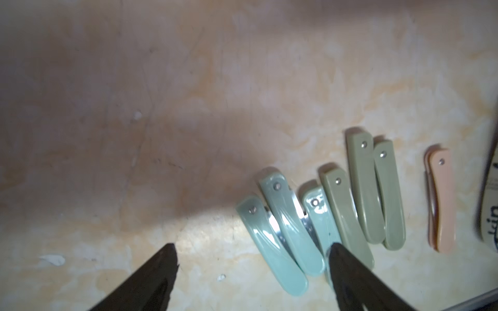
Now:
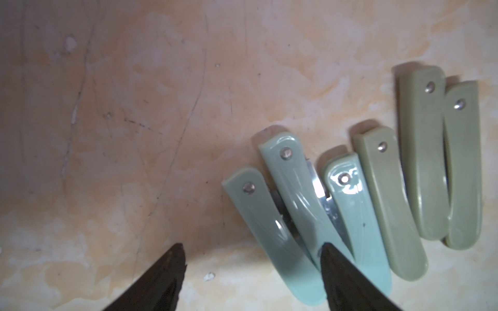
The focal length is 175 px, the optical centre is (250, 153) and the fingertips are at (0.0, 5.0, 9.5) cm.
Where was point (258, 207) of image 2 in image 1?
[258, 223]
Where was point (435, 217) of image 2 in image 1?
[376, 228]
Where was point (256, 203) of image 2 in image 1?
[257, 220]
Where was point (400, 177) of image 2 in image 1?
[351, 201]
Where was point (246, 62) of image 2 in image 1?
[251, 127]
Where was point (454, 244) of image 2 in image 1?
[390, 246]
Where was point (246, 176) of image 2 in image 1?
[251, 201]
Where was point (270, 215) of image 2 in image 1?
[267, 229]
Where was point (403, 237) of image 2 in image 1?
[356, 242]
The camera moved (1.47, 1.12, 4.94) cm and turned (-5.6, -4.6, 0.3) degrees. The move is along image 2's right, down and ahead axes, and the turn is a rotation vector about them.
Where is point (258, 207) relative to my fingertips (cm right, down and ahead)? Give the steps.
In image 1: (258, 223)
Lens distortion: small
With the camera's turn undone = (258, 223) rotated by (5.6, 4.6, -0.3) degrees = (272, 204)
Disparity in x = 272 - 258 = 14 px
Pixels from centre = 272 - 250 = 22 px
Depth = (focal length × move right - pixels from centre × move ahead) / disparity = (175 × 1.47 - 22 × 4.94) / 14 = (257.25 - 108.68) / 14 = 148.57 / 14 = 10.6 cm
Right of the camera ≈ 0.5 cm
Down from the camera ≈ 3.1 cm
Offset = (right, down, depth) - fingertips = (0.5, 3.1, 10.6) - (0.0, 5.0, 9.5) = (0.5, -1.9, 1.1) cm
Would the fingertips close on that exact spot? no
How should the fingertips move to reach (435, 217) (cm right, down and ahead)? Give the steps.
In image 1: (376, 228)
Lens distortion: small
With the camera's turn undone = (376, 228) rotated by (5.6, 4.6, -0.3) degrees = (394, 212)
Disparity in x = 394 - 435 = -41 px
Pixels from centre = 394 - 250 = 144 px
Depth = (focal length × move right - pixels from centre × move ahead) / disparity = (175 × 1.47 - 144 × 4.94) / (-41) = (257.25 - 711.36) / (-41) = -454.11 / (-41) = 11.1 cm
Right of the camera ≈ 11.8 cm
Down from the camera ≈ 3.8 cm
Offset = (right, down, depth) - fingertips = (11.8, 3.8, 11.1) - (0.0, 5.0, 9.5) = (11.8, -1.2, 1.6) cm
Would the fingertips close on that exact spot? no
